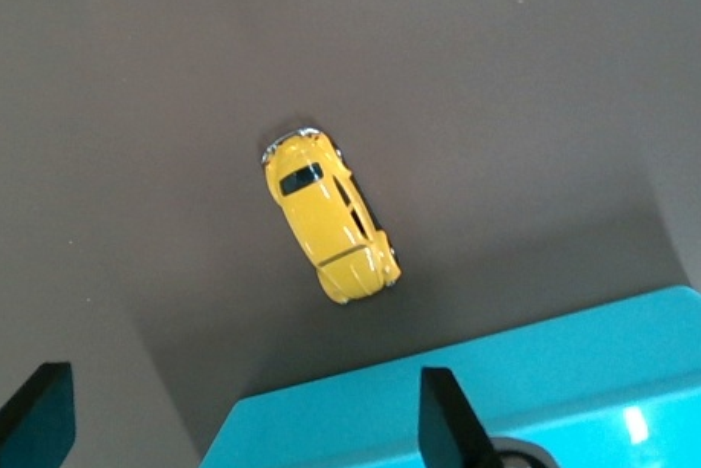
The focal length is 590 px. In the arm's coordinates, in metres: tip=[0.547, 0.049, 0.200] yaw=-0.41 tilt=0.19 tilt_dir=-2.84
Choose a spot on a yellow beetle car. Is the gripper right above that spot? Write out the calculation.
Yellow beetle car: pixel (312, 185)
Going straight down, the gripper lands at: (313, 197)
Gap right in the image ≈ -0.001 m
Gap up in the image ≈ 0.007 m
Image right, in the arm's axes = (cos(yaw), sin(yaw)) = (cos(-0.41), sin(-0.41)) = (0.917, -0.399)
Image up, in the arm's axes = (-sin(yaw), cos(yaw)) = (0.399, 0.917)
Move = gap right * image right + gap up * image up = -0.001 * (0.917, -0.399) + 0.007 * (0.399, 0.917) = (0.002, 0.007) m
New position = tip + move = (0.547, 0.049) + (0.002, 0.007) = (0.549, 0.056) m
Length of the move = sqrt(0.002^2 + 0.007^2) = 0.007 m
Lined up (within 0.02 m)? 0.007 < 0.02, so yes
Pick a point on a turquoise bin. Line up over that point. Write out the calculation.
Turquoise bin: pixel (655, 384)
Going straight down, the gripper lands at: (313, 197)
Gap right in the image ≈ 0.162 m
Gap up in the image ≈ -0.065 m
Image right, in the arm's axes = (cos(yaw), sin(yaw)) = (cos(-0.41), sin(-0.41)) = (0.917, -0.399)
Image up, in the arm's axes = (-sin(yaw), cos(yaw)) = (0.399, 0.917)
Move = gap right * image right + gap up * image up = 0.162 * (0.917, -0.399) + (-0.065) * (0.399, 0.917) = (0.123, -0.124) m
New position = tip + move = (0.547, 0.049) + (0.123, -0.124) = (0.670, -0.075) m
Length of the move = sqrt(0.123^2 + (-0.124)^2) = 0.175 m
Already lined up (within 0.02 m)? 0.175 >= 0.02, so no
